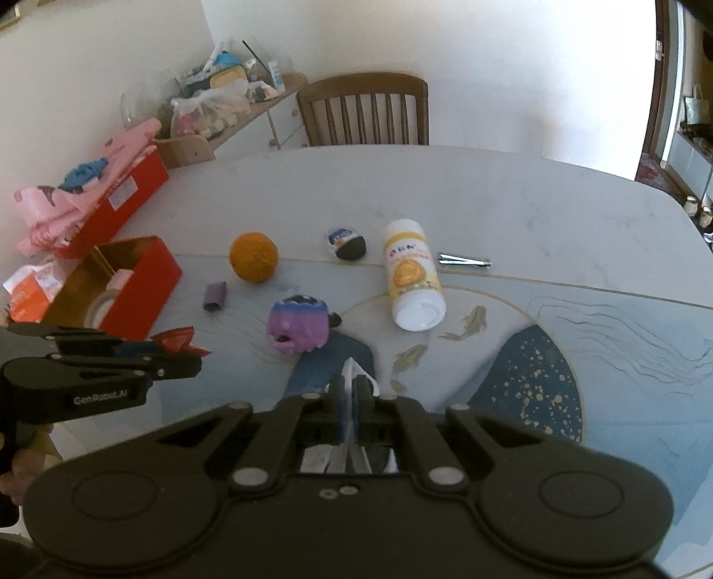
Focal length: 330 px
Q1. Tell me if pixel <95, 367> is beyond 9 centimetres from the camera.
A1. yes

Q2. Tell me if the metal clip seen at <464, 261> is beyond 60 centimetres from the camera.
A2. no

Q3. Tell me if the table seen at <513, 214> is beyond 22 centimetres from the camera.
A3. yes

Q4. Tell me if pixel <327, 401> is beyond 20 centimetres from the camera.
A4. no

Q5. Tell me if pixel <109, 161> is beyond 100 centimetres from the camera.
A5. no

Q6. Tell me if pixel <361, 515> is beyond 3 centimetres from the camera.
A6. yes

